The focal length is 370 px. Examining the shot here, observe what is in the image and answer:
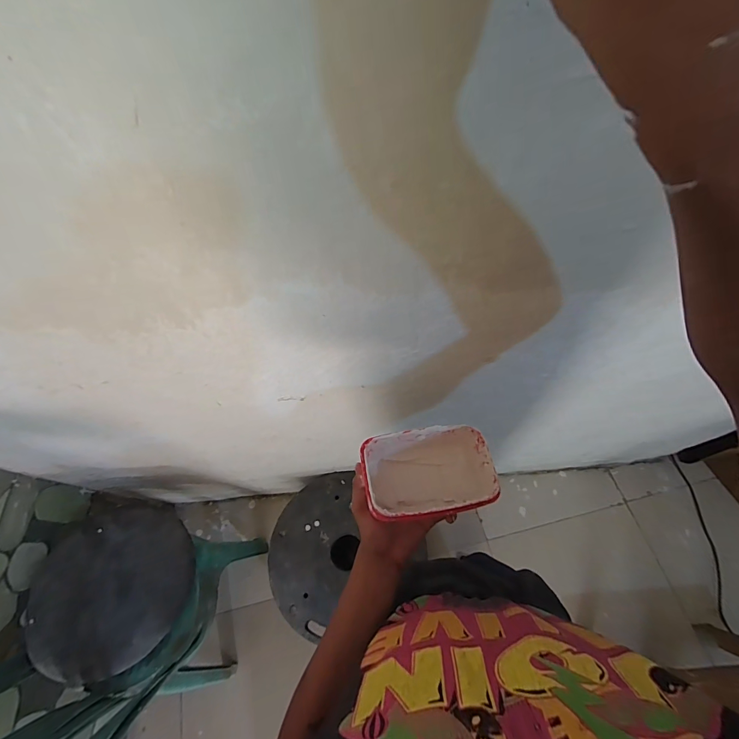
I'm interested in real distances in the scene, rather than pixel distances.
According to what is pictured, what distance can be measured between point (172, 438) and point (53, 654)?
0.585m

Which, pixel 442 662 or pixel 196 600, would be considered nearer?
pixel 442 662

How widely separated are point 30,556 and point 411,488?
3.576 feet

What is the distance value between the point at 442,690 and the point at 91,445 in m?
0.906

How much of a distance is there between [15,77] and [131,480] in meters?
1.173

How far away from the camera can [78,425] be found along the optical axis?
0.721 metres

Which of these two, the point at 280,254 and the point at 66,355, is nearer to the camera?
the point at 280,254

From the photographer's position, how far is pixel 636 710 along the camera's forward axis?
0.219 m

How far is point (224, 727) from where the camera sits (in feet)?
3.970

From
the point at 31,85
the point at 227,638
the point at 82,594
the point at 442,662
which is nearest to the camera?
the point at 31,85

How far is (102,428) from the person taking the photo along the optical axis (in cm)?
74.2

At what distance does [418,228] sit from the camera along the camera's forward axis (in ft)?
1.153

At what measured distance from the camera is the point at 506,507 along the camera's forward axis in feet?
4.905

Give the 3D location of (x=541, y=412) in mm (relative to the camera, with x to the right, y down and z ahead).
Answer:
(414, 103, 881)

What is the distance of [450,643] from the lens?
1.044 feet

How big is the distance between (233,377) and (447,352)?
0.349 m

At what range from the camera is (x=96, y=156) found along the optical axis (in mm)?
268

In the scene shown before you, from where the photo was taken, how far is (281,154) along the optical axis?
280 mm

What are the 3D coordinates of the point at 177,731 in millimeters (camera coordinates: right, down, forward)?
(-621, 1171, 1186)

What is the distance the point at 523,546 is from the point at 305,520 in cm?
87.6

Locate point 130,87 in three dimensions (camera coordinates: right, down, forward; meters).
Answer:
(-0.152, -0.180, 0.233)

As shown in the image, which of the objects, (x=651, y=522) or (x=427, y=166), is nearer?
(x=427, y=166)

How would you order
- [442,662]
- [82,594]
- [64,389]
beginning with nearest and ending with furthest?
[442,662] < [64,389] < [82,594]
